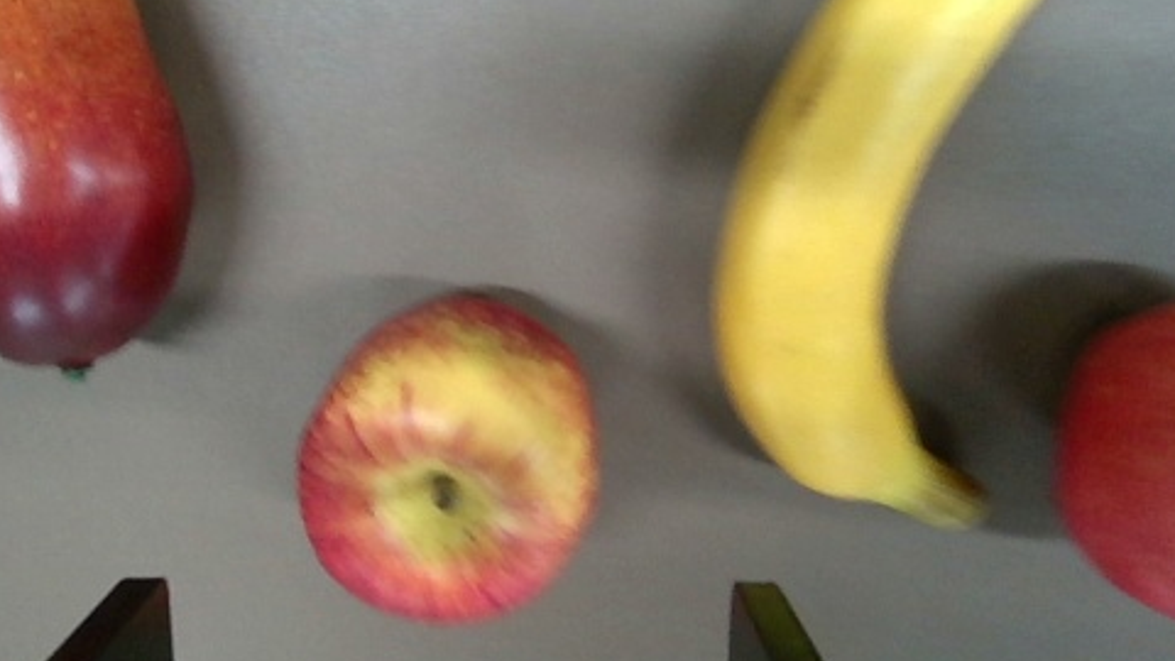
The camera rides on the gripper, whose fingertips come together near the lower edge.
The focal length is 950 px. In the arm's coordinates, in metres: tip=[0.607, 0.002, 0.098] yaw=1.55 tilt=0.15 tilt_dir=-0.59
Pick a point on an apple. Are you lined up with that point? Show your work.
Apple: pixel (449, 459)
Going straight down, the gripper lands at: (480, 509)
Offset right in the image ≈ -0.007 m
Offset up in the image ≈ 0.012 m
Image right, in the arm's axes = (cos(yaw), sin(yaw)) = (cos(1.55), sin(1.55)) = (0.021, 1.000)
Image up, in the arm's axes = (-sin(yaw), cos(yaw)) = (-1.000, 0.021)
Move = offset right × image right + offset up × image up = -0.007 × (0.021, 1.000) + 0.012 × (-1.000, 0.021) = (-0.012, -0.007) m
Goal = tip + move = (0.607, 0.002) + (-0.012, -0.007) = (0.595, -0.005) m
Length of the move = √((-0.012)² + (-0.007)²) = 0.014 m
Lined up (within 0.02 m)? 0.014 < 0.02, so yes
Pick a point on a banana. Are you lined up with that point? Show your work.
Banana: pixel (902, 118)
Going straight down, the gripper lands at: (480, 509)
Offset right in the image ≈ 0.091 m
Offset up in the image ≈ 0.083 m
Image right, in the arm's axes = (cos(yaw), sin(yaw)) = (cos(1.55), sin(1.55)) = (0.021, 1.000)
Image up, in the arm's axes = (-sin(yaw), cos(yaw)) = (-1.000, 0.021)
Move = offset right × image right + offset up × image up = 0.091 × (0.021, 1.000) + 0.083 × (-1.000, 0.021) = (-0.081, 0.093) m
Goal = tip + move = (0.607, 0.002) + (-0.081, 0.093) = (0.526, 0.095) m
Length of the move = √((-0.081)² + 0.093²) = 0.123 m
Lined up (within 0.02 m)? 0.123 ≥ 0.02, so no
